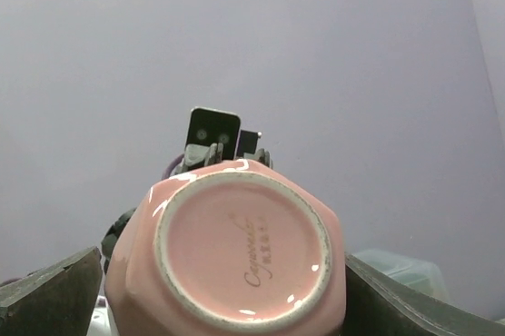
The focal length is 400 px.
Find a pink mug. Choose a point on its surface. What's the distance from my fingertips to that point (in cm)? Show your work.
Where the fingertips would meet: pixel (212, 259), depth ≈ 14.9 cm
Pink mug: pixel (227, 281), depth ≈ 10.0 cm
Ahead = object depth - fingertip depth = 10.0 - 14.9 = -4.9 cm
Right of the fingertips ≈ 0.6 cm
Down from the fingertips ≈ 0.0 cm
Total distance = √(ahead² + right² + down²) = √((-4.9)² + 0.6² + 0.0²) = 4.9 cm
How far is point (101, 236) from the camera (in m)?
0.724
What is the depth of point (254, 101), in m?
0.735
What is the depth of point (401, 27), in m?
0.758
